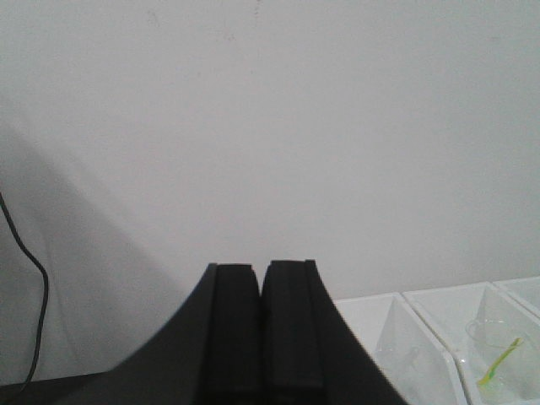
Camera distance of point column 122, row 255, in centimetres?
About 74 centimetres.
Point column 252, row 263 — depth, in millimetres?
Roughly 756 millimetres from the viewpoint.
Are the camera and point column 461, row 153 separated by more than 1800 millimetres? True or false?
False
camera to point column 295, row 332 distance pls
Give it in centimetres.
Depth: 8 centimetres.
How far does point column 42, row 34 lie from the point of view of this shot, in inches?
About 26 inches.
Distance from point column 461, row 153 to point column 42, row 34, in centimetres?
I get 73 centimetres.
